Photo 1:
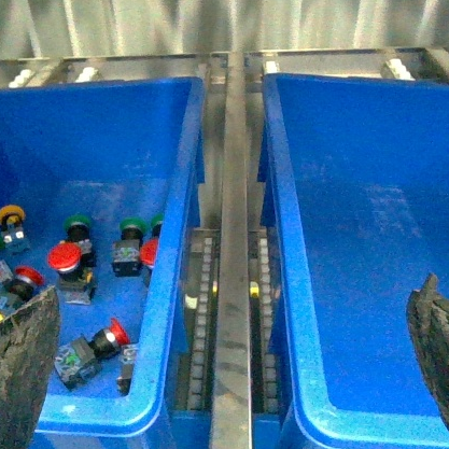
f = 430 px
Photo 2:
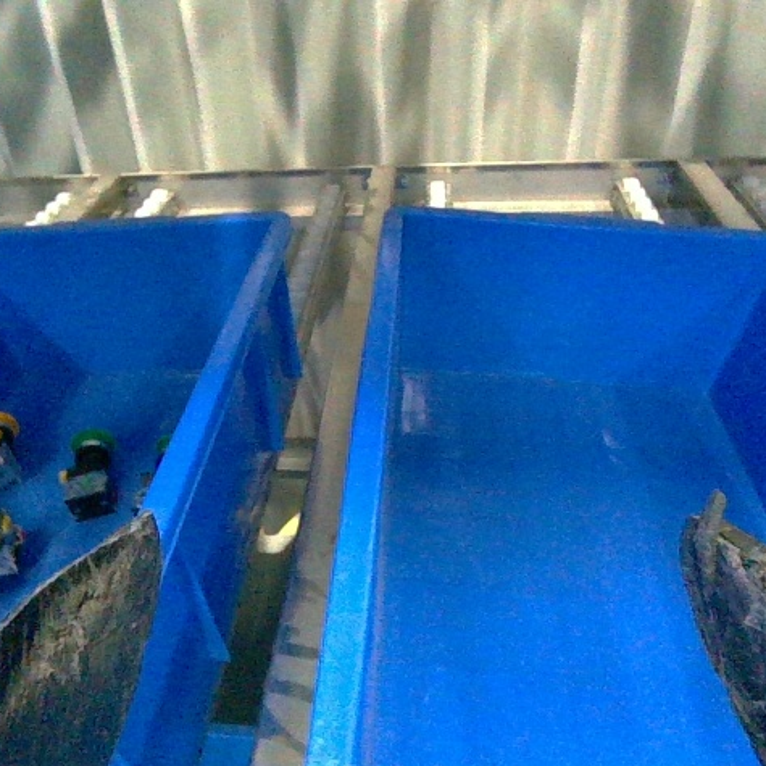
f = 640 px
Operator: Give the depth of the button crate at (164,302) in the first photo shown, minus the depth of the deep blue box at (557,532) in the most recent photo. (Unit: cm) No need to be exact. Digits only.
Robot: -20
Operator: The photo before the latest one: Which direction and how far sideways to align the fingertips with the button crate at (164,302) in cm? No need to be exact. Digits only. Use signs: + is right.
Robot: -3
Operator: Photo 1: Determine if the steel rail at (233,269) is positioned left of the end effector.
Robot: No
